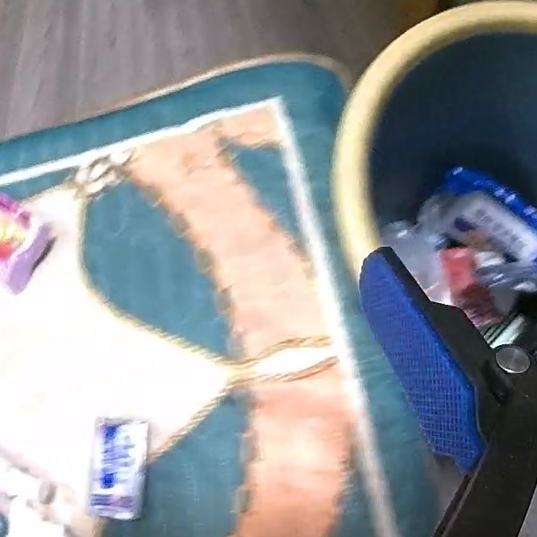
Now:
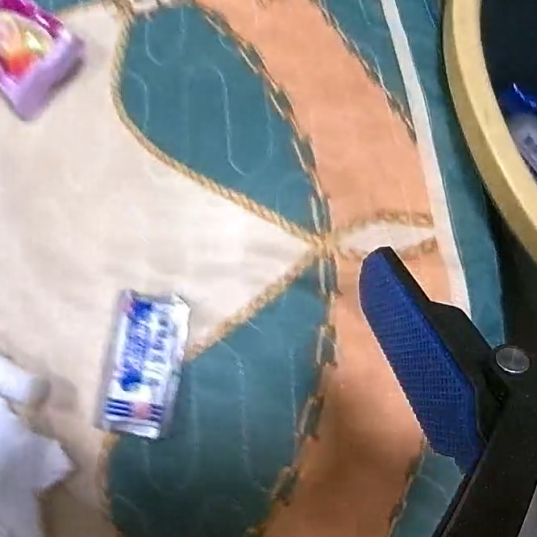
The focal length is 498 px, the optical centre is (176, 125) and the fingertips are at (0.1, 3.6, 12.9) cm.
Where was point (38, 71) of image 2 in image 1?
[20, 253]
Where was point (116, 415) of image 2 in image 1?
[100, 505]
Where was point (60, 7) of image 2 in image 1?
[31, 193]
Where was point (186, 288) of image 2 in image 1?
[143, 411]
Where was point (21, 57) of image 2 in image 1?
[4, 243]
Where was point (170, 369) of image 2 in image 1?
[136, 470]
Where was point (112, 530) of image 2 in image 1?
out of view
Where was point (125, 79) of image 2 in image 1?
[86, 252]
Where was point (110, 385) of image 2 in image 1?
[93, 484]
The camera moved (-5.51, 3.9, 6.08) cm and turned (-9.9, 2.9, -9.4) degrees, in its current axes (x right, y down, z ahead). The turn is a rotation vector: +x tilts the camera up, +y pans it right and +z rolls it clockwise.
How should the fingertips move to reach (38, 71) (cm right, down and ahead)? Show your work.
Same point in image 1: (20, 253)
Lens distortion: too large to triangulate
Depth by eye ~ 24.3 cm
Right of the camera ~ -7.0 cm
Down from the camera ~ -2.7 cm
From the fingertips = (right, down, depth) - fingertips = (-7.0, -2.7, 24.3) - (0.1, 3.6, 12.9) = (-7.1, -6.3, 11.4) cm
Between the fingers? no
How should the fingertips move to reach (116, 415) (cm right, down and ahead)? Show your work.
Same point in image 1: (100, 505)
Lens distortion: too large to triangulate
Depth by eye ~ 16.4 cm
Right of the camera ~ -2.3 cm
Down from the camera ~ 11.0 cm
From the fingertips = (right, down, depth) - fingertips = (-2.3, 11.0, 16.4) - (0.1, 3.6, 12.9) = (-2.4, 7.4, 3.5) cm
Between the fingers? no
